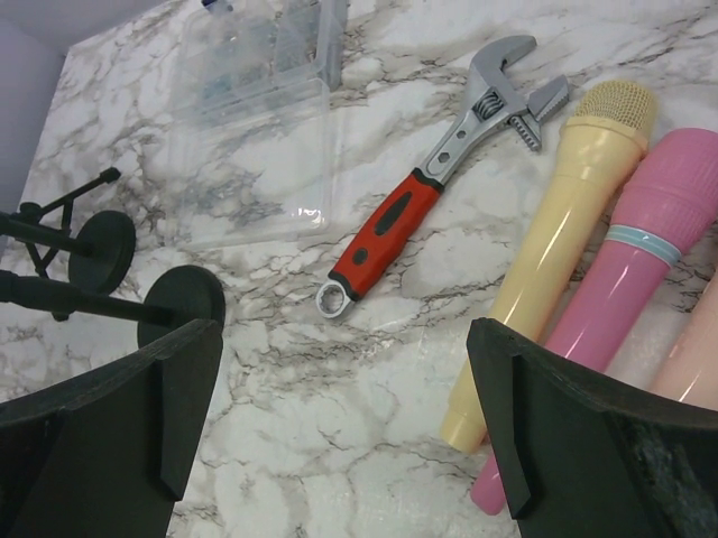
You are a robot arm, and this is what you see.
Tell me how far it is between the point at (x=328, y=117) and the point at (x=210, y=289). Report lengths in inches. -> 7.6 inches.
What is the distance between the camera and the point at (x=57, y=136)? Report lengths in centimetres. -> 67.9 centimetres.
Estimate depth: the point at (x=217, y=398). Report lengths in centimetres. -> 39.0 centimetres.
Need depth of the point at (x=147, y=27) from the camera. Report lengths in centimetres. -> 62.7 centimetres.
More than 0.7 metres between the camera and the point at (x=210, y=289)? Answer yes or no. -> No.
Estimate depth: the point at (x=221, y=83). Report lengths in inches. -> 19.4 inches.
